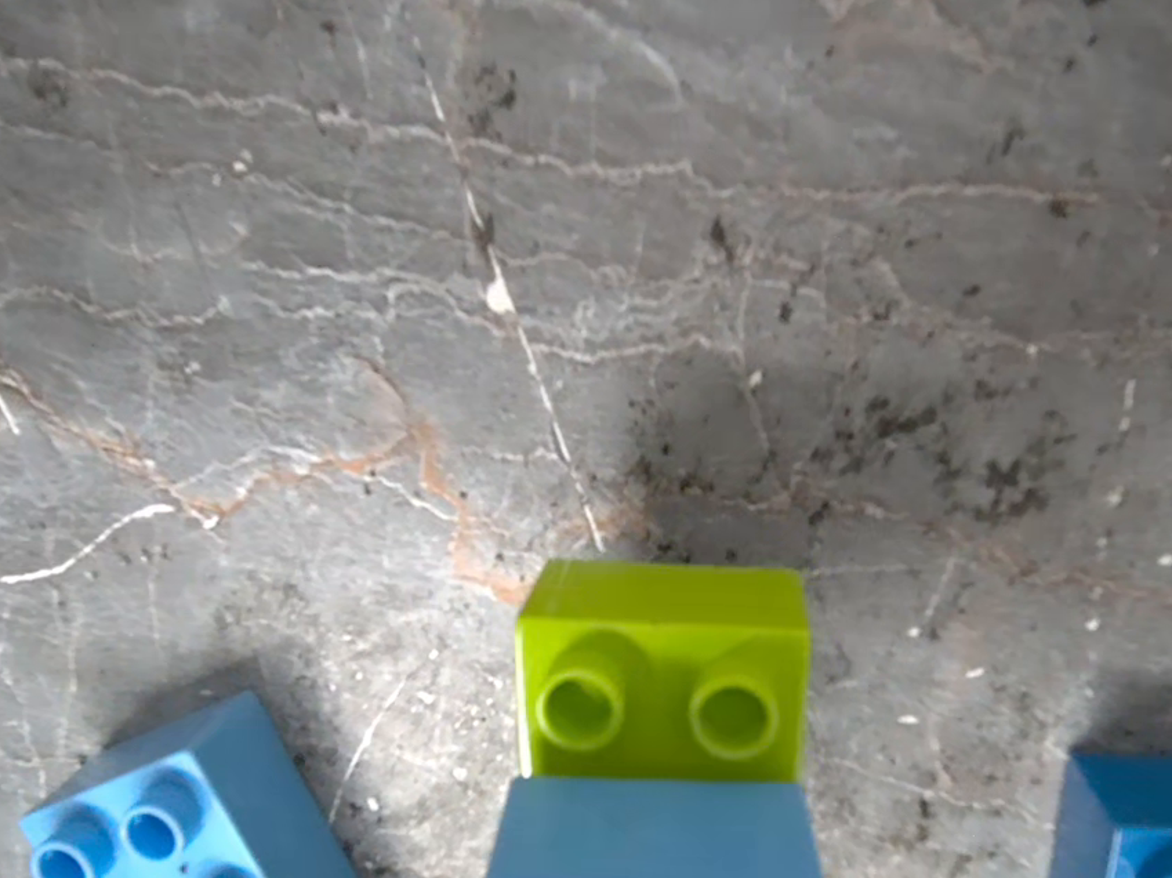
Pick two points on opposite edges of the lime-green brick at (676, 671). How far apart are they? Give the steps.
True span ≈ 3.1 cm
Endpoints: (519, 667), (806, 676)
Span in the image = √((806 − 519)² + (676 − 667)²) = 287 px
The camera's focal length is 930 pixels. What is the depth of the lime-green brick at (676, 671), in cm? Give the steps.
Distance = focal length × true span / span in the image = 930 × 3.1 / 287 = 10.0 cm
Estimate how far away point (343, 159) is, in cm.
12.2
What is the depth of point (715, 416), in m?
0.129
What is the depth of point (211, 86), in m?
0.121
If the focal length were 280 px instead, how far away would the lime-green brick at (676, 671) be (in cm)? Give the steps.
Distance = focal length × true span / span in the image = 280 × 3.1 / 287 = 3.0 cm
